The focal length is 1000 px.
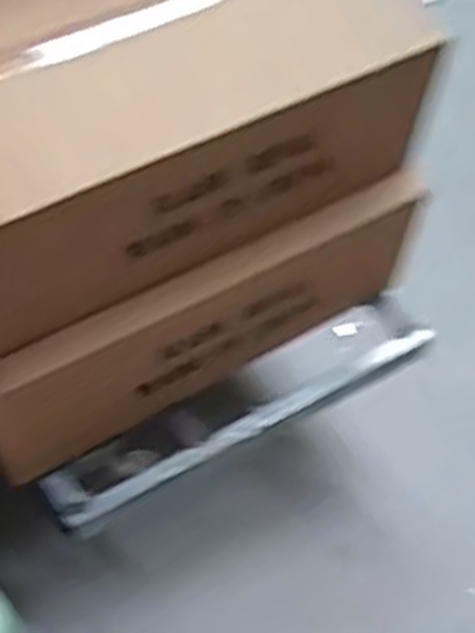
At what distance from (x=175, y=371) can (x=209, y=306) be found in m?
0.10

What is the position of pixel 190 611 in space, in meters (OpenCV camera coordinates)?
(-0.063, 0.405, 1.350)

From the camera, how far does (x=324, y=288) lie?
130.5 cm

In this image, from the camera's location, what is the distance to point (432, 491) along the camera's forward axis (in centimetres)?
155.1

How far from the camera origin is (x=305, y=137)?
3.843 ft

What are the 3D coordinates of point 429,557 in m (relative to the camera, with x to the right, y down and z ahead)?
(0.275, 0.349, 1.459)

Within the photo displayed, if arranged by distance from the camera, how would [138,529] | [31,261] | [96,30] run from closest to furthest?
[31,261] → [96,30] → [138,529]

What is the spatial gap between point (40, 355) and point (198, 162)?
0.26 m

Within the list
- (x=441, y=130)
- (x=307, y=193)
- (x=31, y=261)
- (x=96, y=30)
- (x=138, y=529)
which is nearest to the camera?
(x=31, y=261)

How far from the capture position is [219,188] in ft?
3.64

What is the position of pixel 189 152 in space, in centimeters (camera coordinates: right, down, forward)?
(-5.1, -16.6, 105.2)

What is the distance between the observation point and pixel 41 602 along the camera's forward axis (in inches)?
51.95

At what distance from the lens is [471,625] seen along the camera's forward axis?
1.39 meters

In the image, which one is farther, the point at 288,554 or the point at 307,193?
the point at 288,554

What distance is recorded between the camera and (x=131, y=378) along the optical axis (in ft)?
3.82

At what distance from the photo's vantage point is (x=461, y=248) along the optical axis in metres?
2.27

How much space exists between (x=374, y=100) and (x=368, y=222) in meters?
0.15

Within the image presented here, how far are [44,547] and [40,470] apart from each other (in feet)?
0.72

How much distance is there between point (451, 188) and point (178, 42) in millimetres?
1249

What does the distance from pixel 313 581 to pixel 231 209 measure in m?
0.54

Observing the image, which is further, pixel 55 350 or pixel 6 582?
pixel 6 582

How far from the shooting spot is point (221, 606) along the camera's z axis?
1.35 m

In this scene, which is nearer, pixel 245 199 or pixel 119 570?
pixel 245 199
